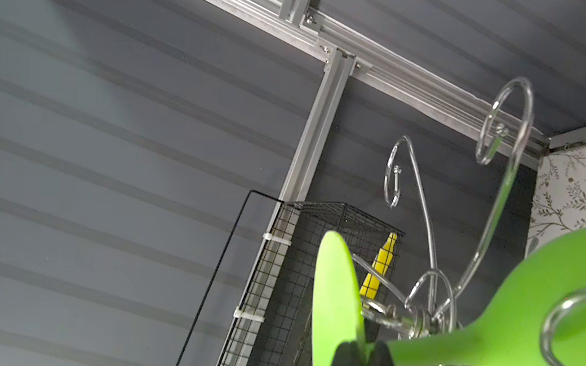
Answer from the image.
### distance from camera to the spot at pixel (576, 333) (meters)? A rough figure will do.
approx. 0.09 meters

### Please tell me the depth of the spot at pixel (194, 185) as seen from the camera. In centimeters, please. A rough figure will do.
approx. 52 centimeters

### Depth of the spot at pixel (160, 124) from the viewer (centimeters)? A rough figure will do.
approx. 52 centimeters

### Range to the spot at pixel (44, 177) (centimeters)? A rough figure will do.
approx. 50 centimeters

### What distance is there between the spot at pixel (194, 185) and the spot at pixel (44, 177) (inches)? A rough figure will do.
approx. 6 inches

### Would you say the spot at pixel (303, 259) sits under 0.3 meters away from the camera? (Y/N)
N

